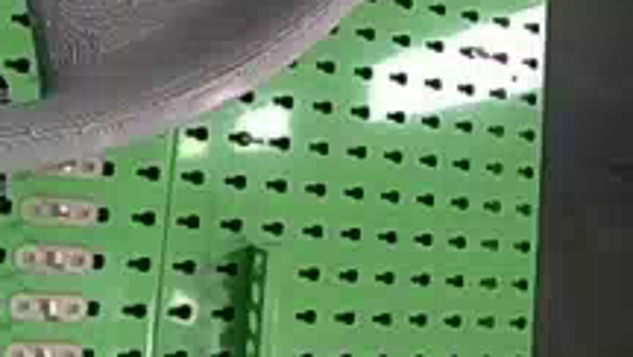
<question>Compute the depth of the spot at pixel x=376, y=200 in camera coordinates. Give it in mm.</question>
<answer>790 millimeters</answer>
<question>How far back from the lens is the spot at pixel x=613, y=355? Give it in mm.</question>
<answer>1012 millimeters</answer>
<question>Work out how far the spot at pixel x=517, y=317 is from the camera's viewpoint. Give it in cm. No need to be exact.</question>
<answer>86 centimeters</answer>
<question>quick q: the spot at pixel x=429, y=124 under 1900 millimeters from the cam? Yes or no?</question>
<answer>Yes</answer>
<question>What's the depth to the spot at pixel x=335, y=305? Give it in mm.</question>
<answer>766 millimeters</answer>
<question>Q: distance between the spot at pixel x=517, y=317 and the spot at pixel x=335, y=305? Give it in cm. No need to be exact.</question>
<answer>26 centimeters</answer>
